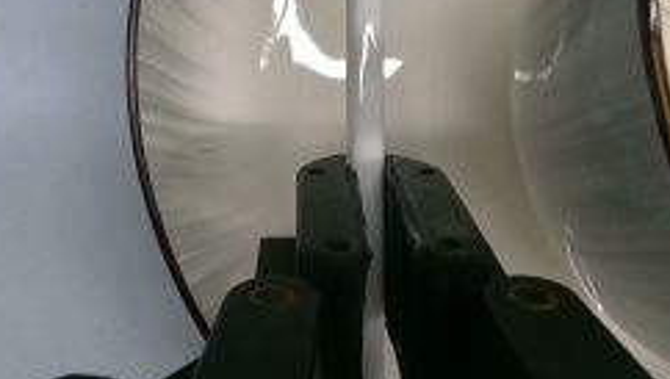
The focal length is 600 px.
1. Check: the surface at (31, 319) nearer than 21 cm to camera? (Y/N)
Y
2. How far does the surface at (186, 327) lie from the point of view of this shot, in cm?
12.4
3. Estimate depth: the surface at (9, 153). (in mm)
121
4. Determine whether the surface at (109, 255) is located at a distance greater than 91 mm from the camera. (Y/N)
Y
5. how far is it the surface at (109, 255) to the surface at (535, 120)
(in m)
0.086
